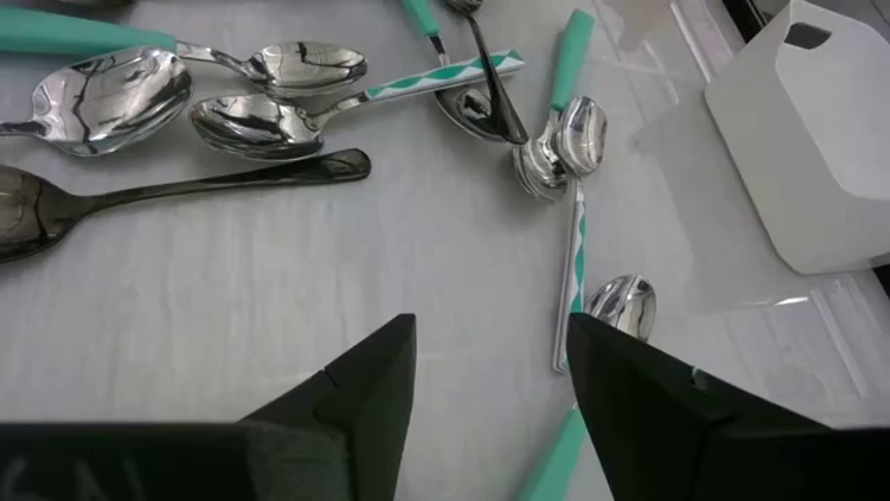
Q1. If the dark-bowled spoon at pixel (42, 210) were turned to face the green-and-silver diamond-patterned handle at pixel (462, 74), would it be facing to the left or right in the photo?
A1. right

Q2. To nudge the dark-bowled spoon at pixel (42, 210) with the gripper, which way should the gripper head, right or left, from the camera's view?
A2. left

Q3. Which of the dark-bowled spoon at pixel (42, 210) or the green-and-silver diamond-patterned handle at pixel (462, 74) sits with a smaller gap to the image's upper border?
A3. the green-and-silver diamond-patterned handle

